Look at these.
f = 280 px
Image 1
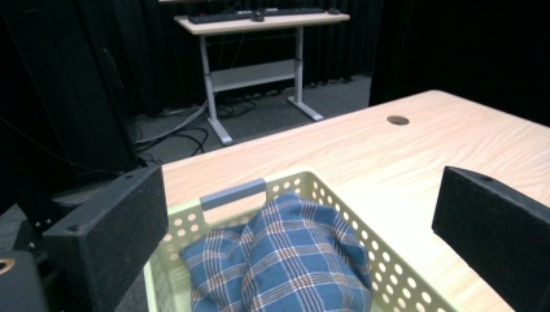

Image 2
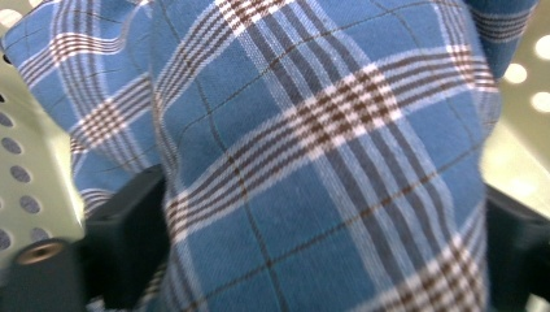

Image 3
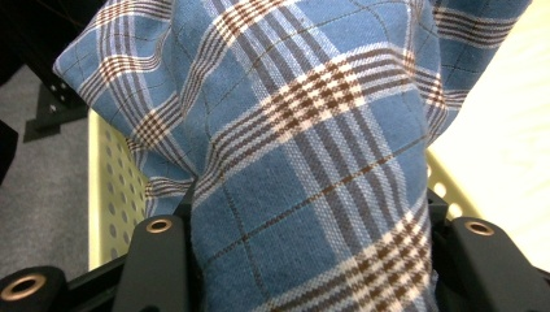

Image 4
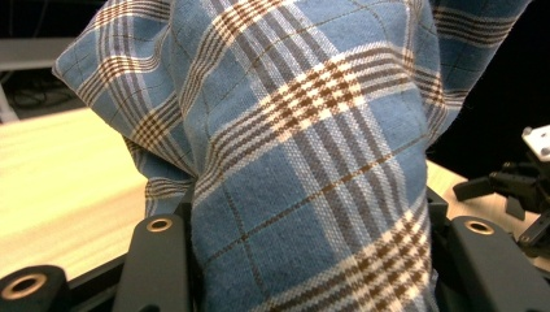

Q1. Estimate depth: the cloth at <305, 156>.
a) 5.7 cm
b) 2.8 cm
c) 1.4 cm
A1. a

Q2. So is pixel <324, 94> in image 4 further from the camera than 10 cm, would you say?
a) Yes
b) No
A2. b

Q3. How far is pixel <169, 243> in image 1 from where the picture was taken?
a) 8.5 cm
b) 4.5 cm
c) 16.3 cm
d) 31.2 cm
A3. d

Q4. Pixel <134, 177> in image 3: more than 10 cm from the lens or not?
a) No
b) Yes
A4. b

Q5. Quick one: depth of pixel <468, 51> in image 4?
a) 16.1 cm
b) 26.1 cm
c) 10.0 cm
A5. c

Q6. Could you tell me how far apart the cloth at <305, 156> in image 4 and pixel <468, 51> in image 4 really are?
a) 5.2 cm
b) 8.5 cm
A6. b

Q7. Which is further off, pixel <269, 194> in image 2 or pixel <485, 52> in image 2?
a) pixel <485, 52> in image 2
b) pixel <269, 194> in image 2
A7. a

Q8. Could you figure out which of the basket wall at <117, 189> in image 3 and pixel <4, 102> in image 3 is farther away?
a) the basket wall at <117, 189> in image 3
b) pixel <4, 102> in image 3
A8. b

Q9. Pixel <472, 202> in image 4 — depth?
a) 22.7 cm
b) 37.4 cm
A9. b

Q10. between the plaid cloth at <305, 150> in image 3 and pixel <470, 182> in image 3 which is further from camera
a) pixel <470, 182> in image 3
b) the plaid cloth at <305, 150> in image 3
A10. a

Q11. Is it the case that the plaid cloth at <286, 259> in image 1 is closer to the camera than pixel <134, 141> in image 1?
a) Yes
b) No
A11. a

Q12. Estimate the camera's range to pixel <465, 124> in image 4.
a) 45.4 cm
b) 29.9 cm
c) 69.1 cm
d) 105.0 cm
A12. d

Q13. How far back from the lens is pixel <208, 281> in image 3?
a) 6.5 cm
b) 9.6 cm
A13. a

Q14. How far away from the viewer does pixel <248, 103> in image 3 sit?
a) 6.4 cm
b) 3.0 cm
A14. a

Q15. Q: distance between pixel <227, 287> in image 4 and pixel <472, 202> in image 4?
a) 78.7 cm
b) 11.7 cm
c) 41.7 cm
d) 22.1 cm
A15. c

